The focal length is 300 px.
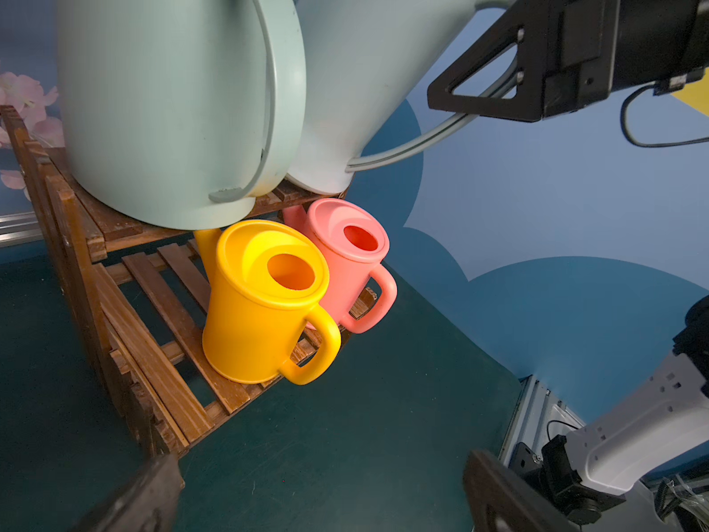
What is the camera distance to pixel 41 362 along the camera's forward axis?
0.318 meters

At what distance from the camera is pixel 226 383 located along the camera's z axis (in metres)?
0.261

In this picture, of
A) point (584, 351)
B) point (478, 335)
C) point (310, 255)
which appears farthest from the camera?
point (478, 335)

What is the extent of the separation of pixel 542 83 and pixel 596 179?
1.564 ft

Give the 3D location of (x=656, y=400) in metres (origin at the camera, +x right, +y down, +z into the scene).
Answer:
(0.327, 0.138, 0.357)

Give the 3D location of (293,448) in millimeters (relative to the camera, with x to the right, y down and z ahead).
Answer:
(-84, 233, 390)

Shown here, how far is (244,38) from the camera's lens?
0.501 feet

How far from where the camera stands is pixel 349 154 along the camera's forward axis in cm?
28.8

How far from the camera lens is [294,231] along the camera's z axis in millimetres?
258

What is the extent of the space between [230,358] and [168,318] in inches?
3.41

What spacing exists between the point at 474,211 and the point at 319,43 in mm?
529

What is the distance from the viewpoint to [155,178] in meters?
0.173

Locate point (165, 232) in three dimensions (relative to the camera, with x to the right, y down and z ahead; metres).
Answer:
(-0.135, -0.022, 0.201)

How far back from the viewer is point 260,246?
226mm

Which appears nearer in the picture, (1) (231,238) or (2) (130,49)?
(2) (130,49)

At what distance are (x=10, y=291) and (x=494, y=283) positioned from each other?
33.06 inches

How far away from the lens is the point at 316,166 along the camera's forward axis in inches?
11.12

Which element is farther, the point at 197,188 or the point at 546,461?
the point at 546,461

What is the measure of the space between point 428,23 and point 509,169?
1.528ft

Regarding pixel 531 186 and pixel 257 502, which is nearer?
pixel 257 502

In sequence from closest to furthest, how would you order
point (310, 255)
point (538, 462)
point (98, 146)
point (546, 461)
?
1. point (98, 146)
2. point (310, 255)
3. point (546, 461)
4. point (538, 462)

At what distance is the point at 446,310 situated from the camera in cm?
78.3

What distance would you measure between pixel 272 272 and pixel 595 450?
1.485 ft
